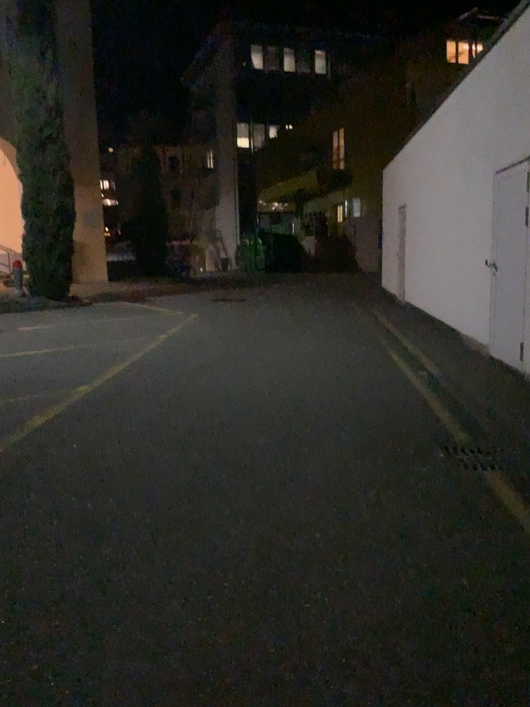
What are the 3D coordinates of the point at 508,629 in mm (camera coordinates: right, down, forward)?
(915, 1039, 2282)

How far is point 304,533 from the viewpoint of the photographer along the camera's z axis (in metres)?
2.99

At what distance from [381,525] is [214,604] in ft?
3.44

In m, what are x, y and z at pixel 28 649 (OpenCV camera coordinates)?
(-0.84, 1.05, 2.14)

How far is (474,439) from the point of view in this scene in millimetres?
4273

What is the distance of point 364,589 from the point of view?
2.52 meters

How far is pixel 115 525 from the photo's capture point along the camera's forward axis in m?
3.06

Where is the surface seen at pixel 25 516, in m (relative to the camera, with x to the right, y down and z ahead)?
(-1.25, 0.85, 3.15)

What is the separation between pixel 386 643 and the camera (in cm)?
219

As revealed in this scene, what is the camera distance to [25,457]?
3.94m

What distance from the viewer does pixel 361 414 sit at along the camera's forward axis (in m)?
4.73

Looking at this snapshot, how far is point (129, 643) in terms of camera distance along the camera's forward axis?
2.18 metres

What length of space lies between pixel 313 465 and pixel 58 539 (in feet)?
5.31

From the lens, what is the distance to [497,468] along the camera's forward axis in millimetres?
3804

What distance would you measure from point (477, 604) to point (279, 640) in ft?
2.73

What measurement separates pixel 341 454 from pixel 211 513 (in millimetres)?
1161

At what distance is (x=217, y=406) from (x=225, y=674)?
296cm

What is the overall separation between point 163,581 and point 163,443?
5.57 feet
